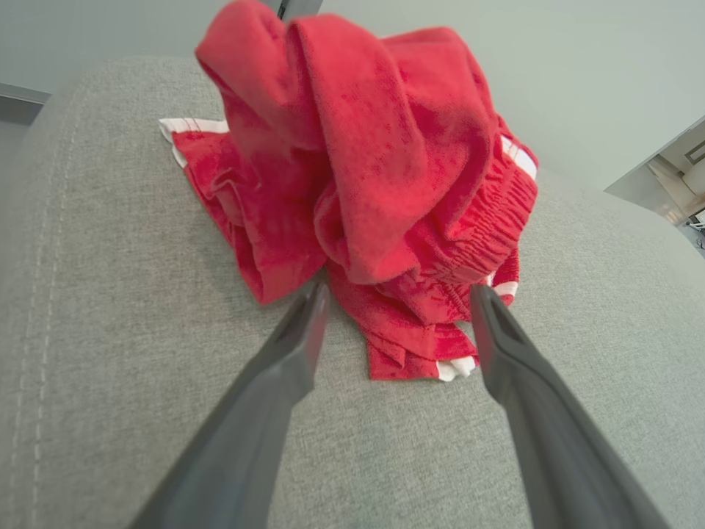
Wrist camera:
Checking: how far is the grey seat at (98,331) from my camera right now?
About 138 millimeters.
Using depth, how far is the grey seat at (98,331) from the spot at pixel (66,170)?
Approximately 92 millimeters.
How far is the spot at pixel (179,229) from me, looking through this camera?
Its depth is about 167 millimeters.
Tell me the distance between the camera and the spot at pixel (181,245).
About 162 millimeters from the camera.
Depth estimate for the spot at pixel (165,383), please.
132 millimeters, roughly.
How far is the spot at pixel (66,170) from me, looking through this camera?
180 millimeters.
